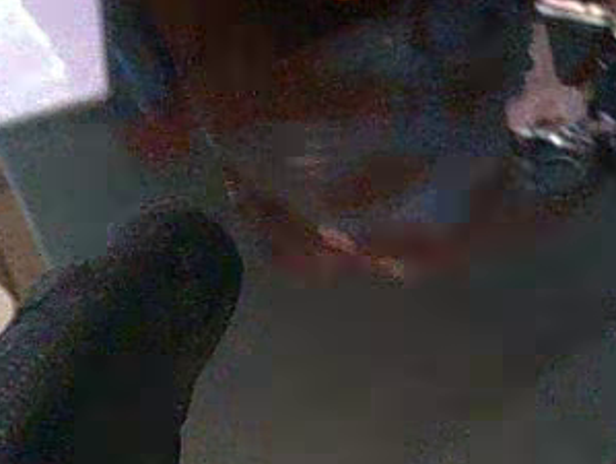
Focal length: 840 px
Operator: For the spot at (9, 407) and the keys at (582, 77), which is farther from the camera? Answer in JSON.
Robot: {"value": "keys at (582, 77)"}
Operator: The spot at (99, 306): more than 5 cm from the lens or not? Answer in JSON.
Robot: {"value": true}
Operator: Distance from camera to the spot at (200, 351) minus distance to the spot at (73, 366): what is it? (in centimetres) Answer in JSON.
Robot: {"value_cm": 2.6}
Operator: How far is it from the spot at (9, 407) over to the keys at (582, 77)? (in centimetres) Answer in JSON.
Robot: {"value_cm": 27.8}
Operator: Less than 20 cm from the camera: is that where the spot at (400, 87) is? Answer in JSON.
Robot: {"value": false}
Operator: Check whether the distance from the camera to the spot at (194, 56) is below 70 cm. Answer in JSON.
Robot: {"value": true}
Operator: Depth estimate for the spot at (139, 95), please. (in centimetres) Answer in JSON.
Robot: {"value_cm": 35.4}
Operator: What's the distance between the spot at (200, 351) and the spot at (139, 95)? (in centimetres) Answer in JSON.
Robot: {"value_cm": 27.2}
